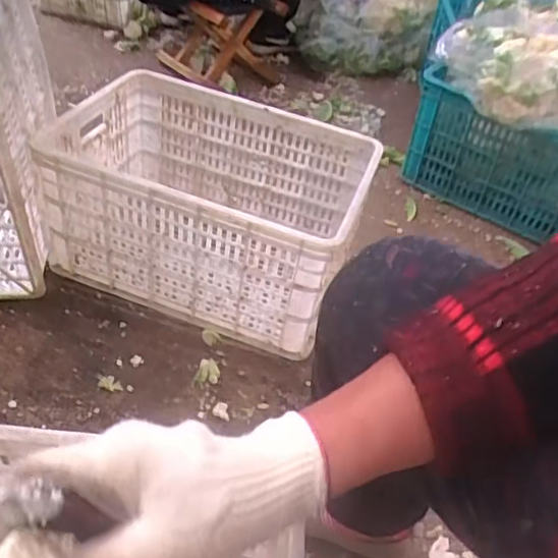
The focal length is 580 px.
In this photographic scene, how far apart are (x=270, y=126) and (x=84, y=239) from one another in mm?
409

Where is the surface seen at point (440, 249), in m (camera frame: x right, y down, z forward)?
(0.118, -0.021, 0.423)

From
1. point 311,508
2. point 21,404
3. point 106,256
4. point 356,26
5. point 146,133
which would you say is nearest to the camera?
point 311,508

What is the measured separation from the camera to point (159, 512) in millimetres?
275

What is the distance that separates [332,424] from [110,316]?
2.597 feet

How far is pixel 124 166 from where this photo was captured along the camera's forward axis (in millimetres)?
1167

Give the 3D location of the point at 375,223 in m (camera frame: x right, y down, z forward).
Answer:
(0.209, -0.121, 1.255)

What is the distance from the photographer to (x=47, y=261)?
1044 millimetres

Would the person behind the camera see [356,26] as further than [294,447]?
Yes

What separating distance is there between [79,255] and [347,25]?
147.5 centimetres

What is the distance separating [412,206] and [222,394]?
1.971 ft

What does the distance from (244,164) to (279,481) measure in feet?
3.169

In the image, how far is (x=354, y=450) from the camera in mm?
311

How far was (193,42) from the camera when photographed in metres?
1.970

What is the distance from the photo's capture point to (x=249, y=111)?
3.651 feet

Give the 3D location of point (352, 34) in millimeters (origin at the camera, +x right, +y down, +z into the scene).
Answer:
(262, -868, 2046)

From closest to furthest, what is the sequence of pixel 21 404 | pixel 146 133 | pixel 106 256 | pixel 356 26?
1. pixel 21 404
2. pixel 106 256
3. pixel 146 133
4. pixel 356 26

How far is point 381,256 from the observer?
42.0cm

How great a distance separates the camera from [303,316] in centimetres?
92.7

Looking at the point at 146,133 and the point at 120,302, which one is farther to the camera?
the point at 146,133

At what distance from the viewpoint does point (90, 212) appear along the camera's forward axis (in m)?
0.942

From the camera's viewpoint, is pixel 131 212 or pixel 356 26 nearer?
pixel 131 212

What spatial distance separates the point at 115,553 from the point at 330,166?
3.079 feet
